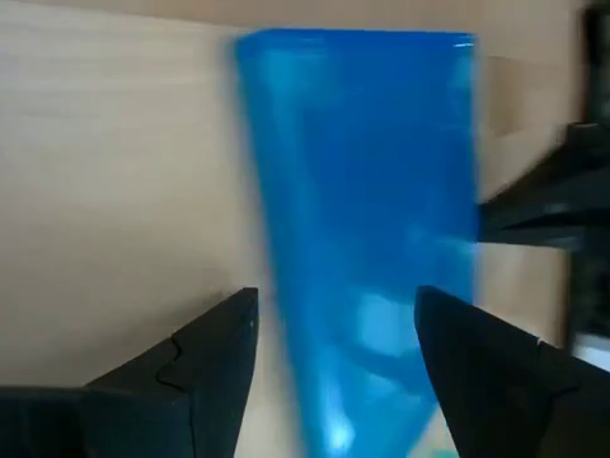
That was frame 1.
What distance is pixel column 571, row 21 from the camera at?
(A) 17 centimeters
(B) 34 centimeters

B

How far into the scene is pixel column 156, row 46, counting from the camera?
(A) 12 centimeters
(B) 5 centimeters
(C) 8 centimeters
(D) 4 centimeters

C

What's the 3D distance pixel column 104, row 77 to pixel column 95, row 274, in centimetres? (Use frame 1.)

4 centimeters

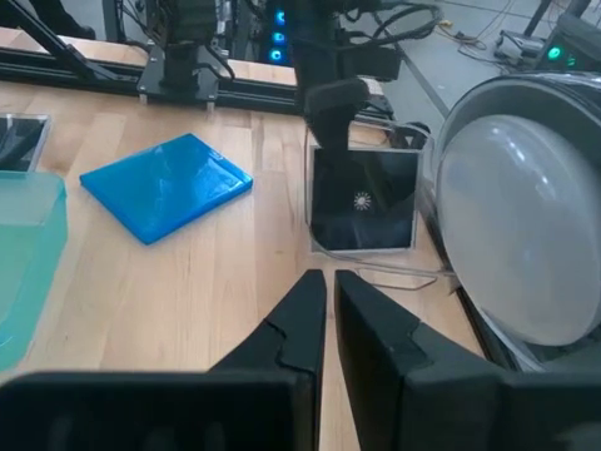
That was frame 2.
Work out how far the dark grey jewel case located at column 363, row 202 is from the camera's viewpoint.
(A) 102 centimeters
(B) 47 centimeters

B

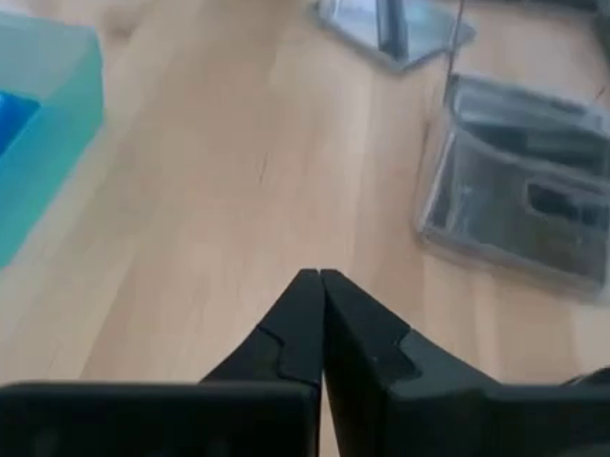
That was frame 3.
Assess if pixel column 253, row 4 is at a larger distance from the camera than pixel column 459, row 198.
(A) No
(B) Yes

B

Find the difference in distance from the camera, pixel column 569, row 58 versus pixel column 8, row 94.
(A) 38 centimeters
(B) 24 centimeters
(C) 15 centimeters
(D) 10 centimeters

C

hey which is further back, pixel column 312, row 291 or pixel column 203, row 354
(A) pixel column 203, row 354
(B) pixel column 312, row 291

A

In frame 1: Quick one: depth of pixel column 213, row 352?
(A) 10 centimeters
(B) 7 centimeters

B

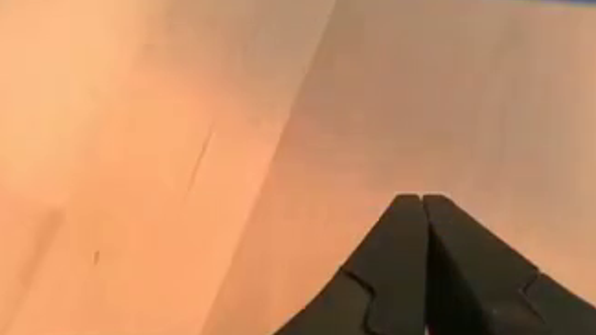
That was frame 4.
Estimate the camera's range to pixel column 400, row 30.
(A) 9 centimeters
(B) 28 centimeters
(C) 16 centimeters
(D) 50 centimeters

C

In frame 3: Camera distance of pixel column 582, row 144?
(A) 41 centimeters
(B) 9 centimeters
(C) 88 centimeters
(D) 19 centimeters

A

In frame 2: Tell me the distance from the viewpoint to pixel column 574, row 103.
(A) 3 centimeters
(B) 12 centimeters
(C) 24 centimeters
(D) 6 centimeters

B

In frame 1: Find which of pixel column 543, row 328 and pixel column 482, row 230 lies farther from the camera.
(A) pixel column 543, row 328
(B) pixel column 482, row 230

A

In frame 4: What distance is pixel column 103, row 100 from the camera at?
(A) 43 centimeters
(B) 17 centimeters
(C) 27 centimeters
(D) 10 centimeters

B

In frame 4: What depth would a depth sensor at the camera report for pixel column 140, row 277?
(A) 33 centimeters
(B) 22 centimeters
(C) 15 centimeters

C

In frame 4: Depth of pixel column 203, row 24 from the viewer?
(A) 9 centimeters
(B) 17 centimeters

B

